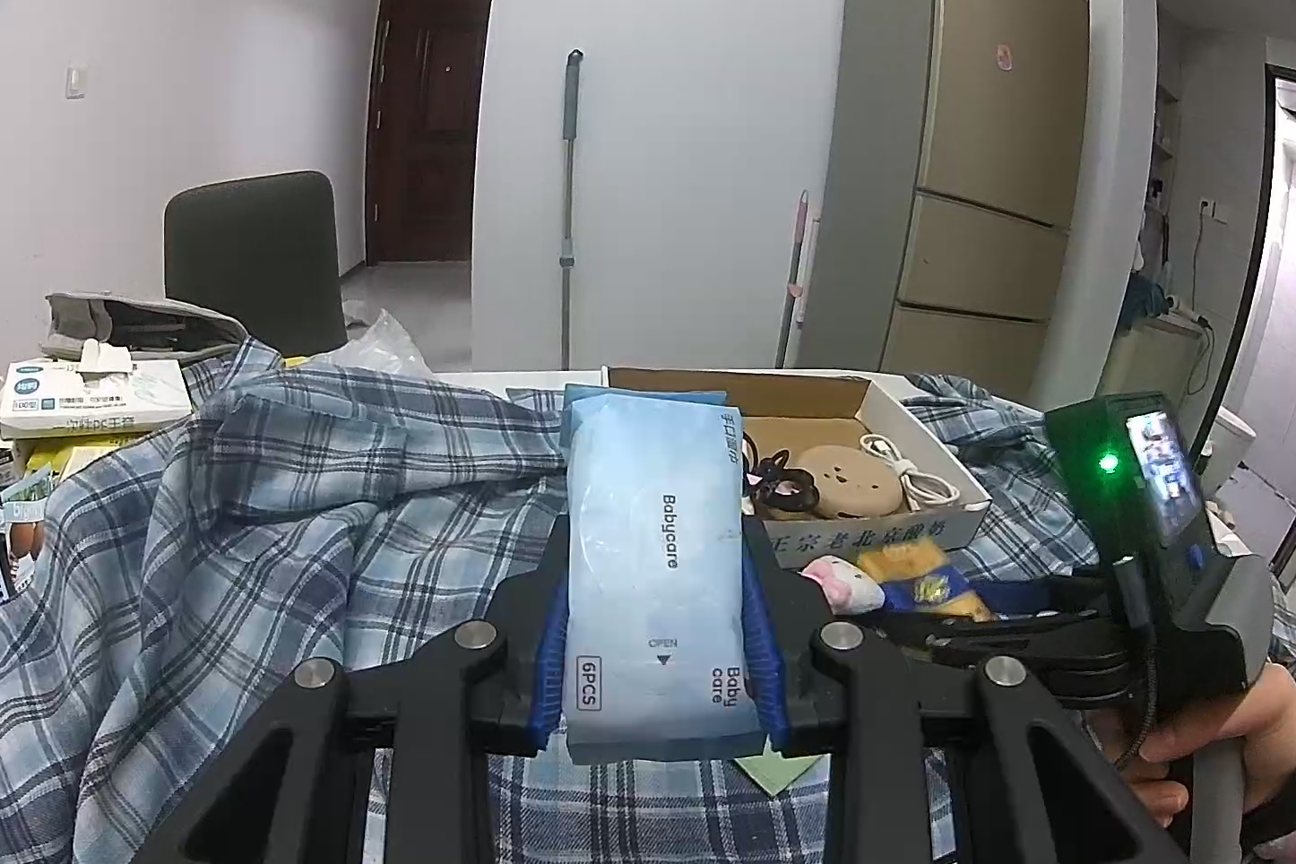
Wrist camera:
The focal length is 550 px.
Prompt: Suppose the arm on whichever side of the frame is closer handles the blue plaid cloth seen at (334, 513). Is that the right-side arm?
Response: no

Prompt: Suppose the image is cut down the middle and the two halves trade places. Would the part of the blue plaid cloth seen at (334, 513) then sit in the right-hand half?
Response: yes

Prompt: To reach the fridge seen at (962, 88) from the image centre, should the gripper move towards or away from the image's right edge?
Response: towards

